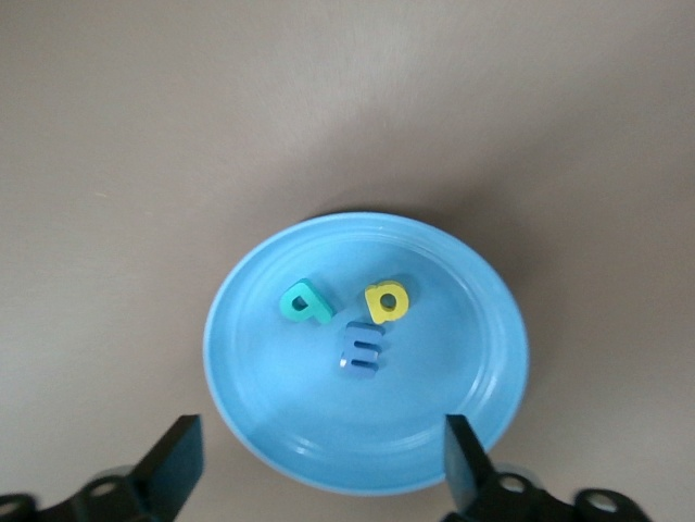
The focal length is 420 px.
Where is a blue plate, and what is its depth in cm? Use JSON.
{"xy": [314, 419], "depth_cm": 29.0}
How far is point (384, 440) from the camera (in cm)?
29.1
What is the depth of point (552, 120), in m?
0.23
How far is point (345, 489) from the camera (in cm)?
28.7
